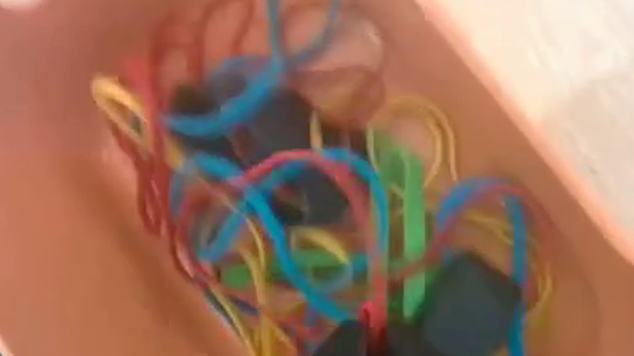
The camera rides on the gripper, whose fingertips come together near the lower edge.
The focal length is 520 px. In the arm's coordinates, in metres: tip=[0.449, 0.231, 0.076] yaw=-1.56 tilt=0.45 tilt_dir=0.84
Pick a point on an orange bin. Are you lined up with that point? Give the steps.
Orange bin: pixel (115, 342)
Spot straight below the gripper: (409, 308)
Error right in the image ~ -0.089 m
Error up in the image ~ -0.012 m
Image right, in the arm's axes = (cos(yaw), sin(yaw)) = (cos(-1.56), sin(-1.56)) = (0.011, -1.000)
Image up, in the arm's axes = (-sin(yaw), cos(yaw)) = (1.000, 0.011)
Move = error right * image right + error up * image up = -0.089 * (0.011, -1.000) + (-0.012) * (1.000, 0.011) = (-0.013, 0.089) m
Goal = tip + move = (0.449, 0.231) + (-0.013, 0.089) = (0.436, 0.320) m
Length of the move = sqrt((-0.013)**2 + 0.089**2) = 0.090 m
Lined up (within 0.02 m)? 0.090 >= 0.02, so no
